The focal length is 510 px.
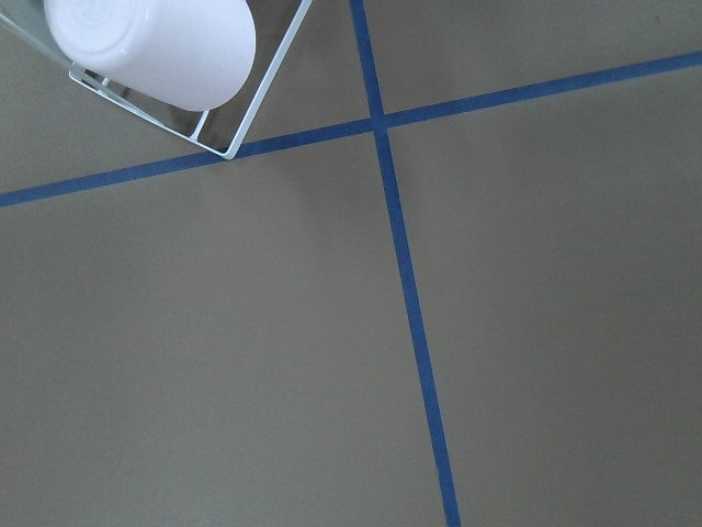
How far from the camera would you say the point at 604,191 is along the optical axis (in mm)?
360

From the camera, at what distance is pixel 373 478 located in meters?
0.372

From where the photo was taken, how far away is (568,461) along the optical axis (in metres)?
0.363

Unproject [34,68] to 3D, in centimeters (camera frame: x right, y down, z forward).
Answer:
(-24.2, -15.1, 38.7)

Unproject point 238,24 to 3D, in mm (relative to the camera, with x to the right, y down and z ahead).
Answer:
(-60, -127, 269)

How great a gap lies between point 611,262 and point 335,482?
25.4 cm

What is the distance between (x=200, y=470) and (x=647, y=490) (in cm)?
32.3

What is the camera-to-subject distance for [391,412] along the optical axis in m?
0.371

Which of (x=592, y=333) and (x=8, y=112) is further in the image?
(x=8, y=112)

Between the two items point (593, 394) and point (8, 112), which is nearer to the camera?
point (593, 394)

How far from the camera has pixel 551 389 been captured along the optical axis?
0.363 m

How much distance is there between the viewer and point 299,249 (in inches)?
14.75

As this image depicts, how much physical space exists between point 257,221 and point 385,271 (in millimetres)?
102

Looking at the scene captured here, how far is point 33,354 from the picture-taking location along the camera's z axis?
0.389 m

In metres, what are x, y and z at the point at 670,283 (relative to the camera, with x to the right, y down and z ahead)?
(0.224, 0.012, 0.358)

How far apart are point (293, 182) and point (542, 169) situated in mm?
179

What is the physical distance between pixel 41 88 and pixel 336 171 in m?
0.235

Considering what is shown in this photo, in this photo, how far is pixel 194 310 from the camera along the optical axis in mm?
380

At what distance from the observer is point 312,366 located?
37.5 cm

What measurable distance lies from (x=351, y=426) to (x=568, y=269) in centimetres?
19.2
